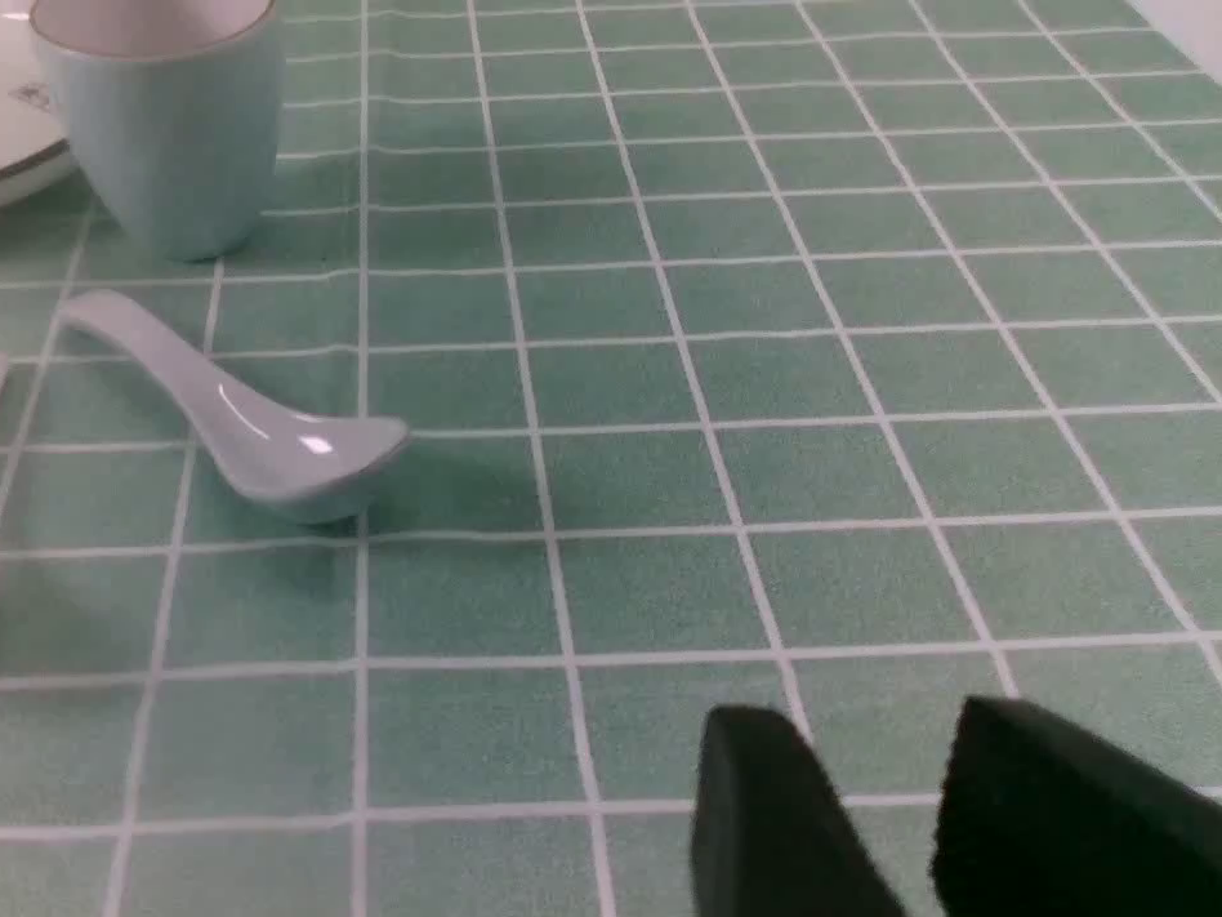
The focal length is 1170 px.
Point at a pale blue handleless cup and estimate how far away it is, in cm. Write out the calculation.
Location: (159, 66)
Endpoints: (66, 130), (279, 130)
Size in the image = 279 - 66 = 213 px
Actual size ~ 6.4 cm
Depth = focal length * actual size / size in the image = 1170 * 6.4 / 213 = 35.2 cm
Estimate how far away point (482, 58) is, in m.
0.497
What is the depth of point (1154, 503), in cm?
30.8
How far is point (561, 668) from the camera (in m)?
0.272
